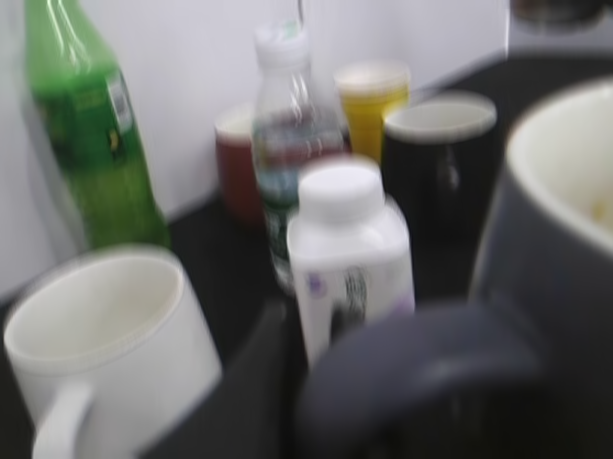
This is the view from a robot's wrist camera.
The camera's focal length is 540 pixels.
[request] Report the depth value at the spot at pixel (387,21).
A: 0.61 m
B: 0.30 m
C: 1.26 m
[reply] A
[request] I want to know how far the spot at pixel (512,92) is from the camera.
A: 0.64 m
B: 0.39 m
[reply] A
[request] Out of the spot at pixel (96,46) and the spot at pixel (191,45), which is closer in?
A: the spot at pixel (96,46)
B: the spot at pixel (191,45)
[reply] A
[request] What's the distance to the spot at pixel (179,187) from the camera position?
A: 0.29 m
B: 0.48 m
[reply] B
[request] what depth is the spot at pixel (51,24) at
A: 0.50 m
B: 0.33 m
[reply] B
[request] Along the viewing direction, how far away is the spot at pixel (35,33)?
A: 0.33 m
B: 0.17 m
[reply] A
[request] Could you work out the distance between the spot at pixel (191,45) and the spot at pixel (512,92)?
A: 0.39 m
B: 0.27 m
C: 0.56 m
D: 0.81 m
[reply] A
